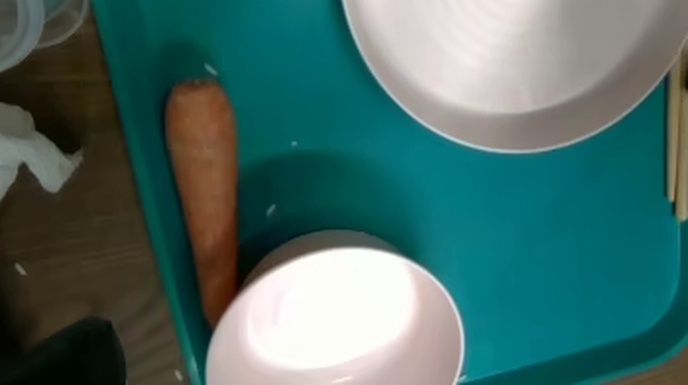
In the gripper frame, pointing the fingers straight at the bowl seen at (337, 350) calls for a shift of 5 cm left and 18 cm down.
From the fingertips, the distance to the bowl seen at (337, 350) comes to 26 cm.
